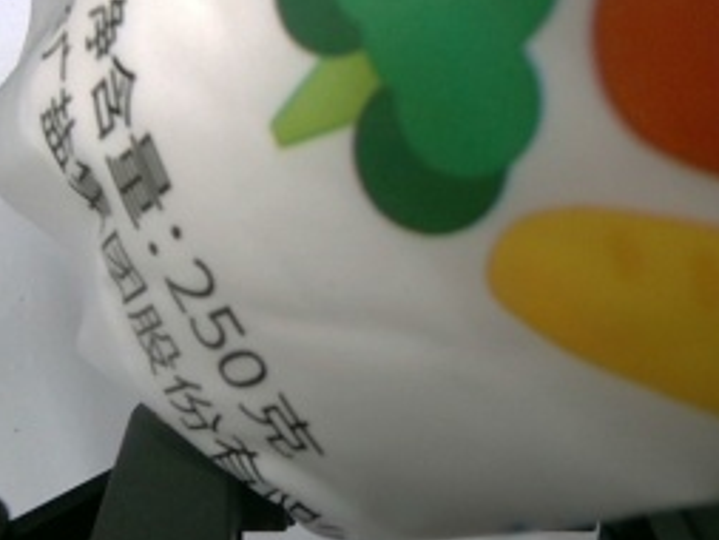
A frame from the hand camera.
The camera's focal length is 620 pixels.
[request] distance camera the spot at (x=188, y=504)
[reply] The estimated depth of the spot at (x=188, y=504) from the camera is 6.9 centimeters.
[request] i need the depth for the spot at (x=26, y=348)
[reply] The estimated depth of the spot at (x=26, y=348) from the camera is 17.3 centimeters.
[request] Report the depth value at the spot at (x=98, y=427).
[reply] The camera's distance to the spot at (x=98, y=427) comes out to 15.3 centimeters.
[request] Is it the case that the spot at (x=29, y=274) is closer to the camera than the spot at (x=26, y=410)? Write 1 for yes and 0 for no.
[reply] 0
